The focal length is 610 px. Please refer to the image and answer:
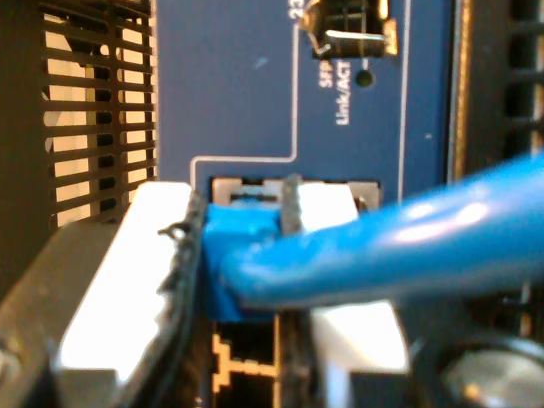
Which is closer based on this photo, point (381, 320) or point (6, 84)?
point (381, 320)

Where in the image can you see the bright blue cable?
(416, 237)

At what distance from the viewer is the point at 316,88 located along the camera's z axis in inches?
3.66

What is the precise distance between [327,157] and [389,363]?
0.039 metres

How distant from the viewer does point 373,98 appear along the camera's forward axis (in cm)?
9.2

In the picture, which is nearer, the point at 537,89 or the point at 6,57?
the point at 537,89

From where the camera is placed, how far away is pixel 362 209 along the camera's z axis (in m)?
0.096

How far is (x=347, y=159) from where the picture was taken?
9.4 centimetres

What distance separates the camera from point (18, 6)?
30.8 centimetres

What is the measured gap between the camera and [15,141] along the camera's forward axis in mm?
308

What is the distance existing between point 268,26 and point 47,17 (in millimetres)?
282

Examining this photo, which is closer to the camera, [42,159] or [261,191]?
[261,191]

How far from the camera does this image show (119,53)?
42.4 cm

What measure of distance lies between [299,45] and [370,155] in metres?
0.020

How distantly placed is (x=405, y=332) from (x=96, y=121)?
356 mm

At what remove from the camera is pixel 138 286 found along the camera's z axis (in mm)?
78

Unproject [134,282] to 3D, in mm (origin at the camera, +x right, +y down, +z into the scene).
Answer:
(-18, 10, 79)

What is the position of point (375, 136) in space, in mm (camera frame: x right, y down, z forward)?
(16, -10, 93)
